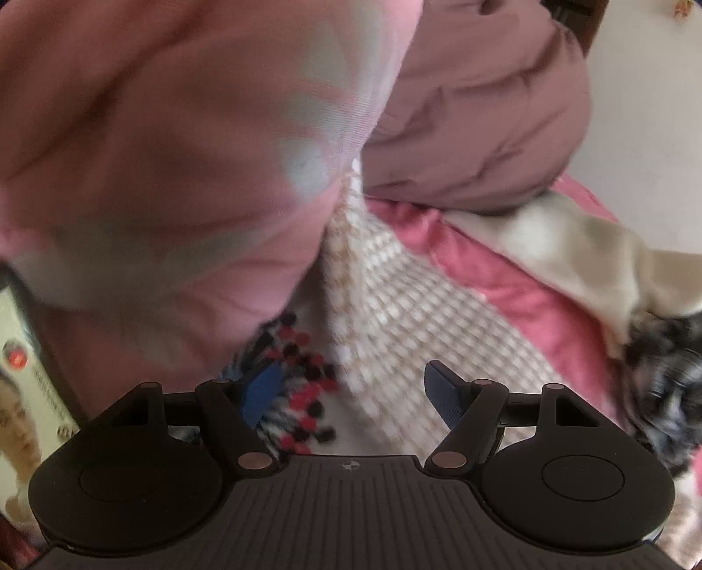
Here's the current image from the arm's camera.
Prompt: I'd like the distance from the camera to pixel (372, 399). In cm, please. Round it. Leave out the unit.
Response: 17

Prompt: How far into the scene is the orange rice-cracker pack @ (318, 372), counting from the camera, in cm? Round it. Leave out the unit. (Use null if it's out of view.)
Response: null

